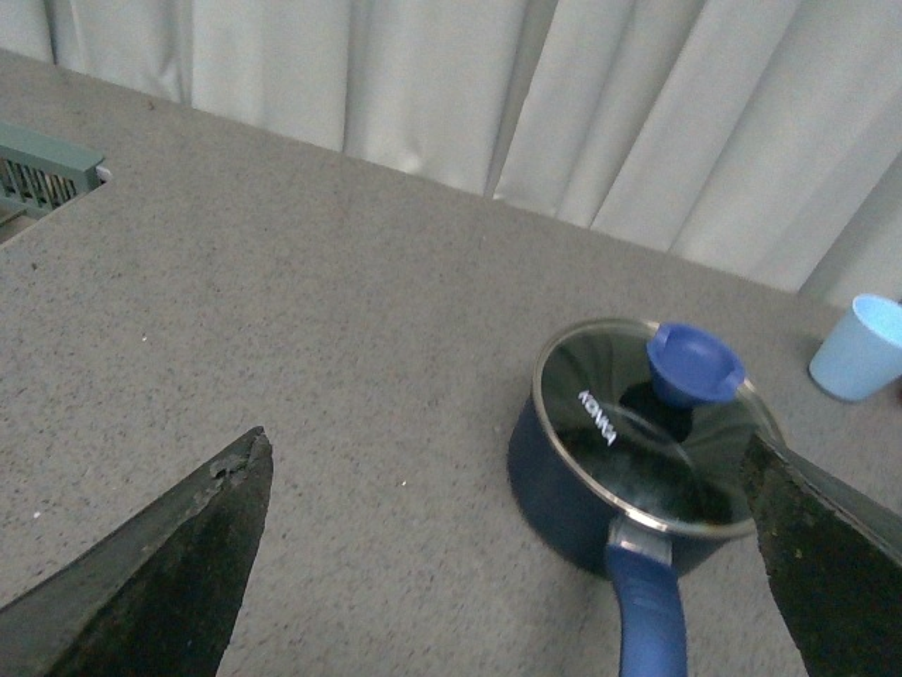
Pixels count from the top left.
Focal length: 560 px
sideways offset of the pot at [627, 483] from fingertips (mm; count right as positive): +86
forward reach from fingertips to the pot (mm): 147
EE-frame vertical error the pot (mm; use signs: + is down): +148
